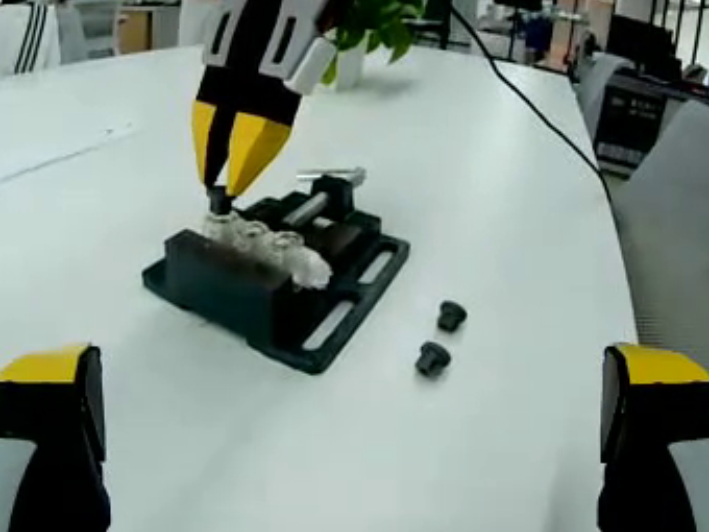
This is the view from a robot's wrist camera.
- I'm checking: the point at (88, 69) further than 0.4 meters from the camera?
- Yes.
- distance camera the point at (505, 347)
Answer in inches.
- 10.6 inches.
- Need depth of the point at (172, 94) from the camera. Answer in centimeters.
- 69.6 centimeters.
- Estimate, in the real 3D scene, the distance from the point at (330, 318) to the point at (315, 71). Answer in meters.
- 0.149 meters.
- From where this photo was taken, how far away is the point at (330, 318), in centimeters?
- 27.9 centimeters.
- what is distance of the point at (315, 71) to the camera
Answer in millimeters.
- 216 millimeters.
